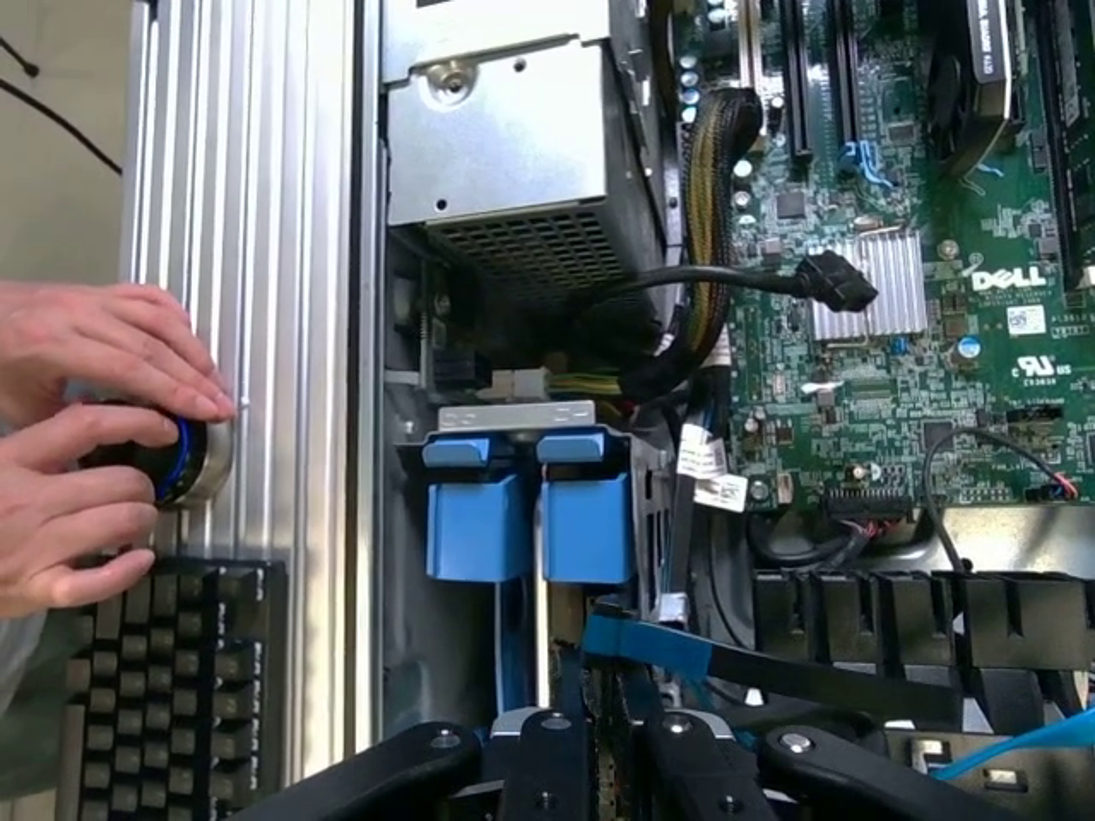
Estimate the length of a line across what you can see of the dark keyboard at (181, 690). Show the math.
True size: about 12.1 cm
Edges: (70, 687), (283, 694)
Size in the image = sqrt((283 - 70)^2 + (694 - 687)^2) = 213 px
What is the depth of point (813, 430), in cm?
29.1
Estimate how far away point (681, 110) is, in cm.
31.9
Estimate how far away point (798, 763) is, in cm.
9.7
